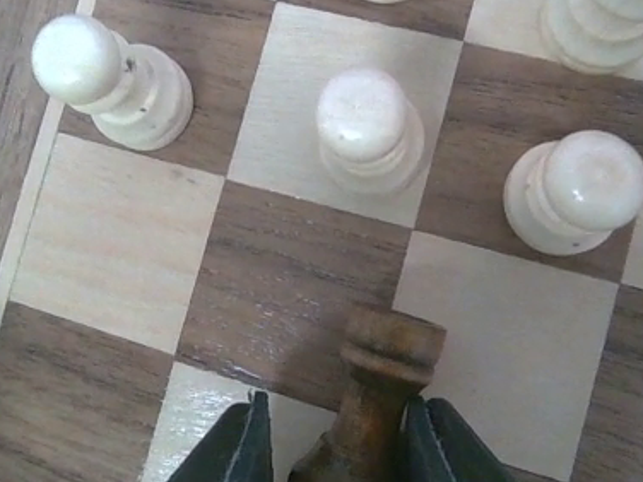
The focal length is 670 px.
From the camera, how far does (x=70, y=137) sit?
0.362ft

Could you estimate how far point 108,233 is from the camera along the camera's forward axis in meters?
0.11

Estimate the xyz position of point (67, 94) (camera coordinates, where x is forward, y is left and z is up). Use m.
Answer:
(0.084, 0.032, 0.019)

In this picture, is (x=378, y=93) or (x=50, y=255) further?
(x=50, y=255)

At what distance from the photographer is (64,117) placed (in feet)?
0.36

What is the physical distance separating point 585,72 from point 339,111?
0.144 ft

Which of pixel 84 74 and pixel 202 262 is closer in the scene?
pixel 84 74

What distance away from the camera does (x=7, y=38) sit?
113 mm

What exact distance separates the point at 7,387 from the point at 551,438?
8.6 cm

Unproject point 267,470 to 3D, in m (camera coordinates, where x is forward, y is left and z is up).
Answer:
(0.092, 0.007, -0.031)

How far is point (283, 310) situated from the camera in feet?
0.34

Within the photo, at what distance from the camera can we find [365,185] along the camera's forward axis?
0.310 feet

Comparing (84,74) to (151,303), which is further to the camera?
(151,303)

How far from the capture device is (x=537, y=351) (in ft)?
0.32

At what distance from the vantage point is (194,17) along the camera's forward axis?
108 mm

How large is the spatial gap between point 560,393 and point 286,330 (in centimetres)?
4.1

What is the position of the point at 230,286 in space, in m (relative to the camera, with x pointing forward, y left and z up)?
(0.105, 0.014, -0.007)

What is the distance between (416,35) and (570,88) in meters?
0.02

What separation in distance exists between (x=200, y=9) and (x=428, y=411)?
0.07 meters

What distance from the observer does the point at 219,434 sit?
80mm
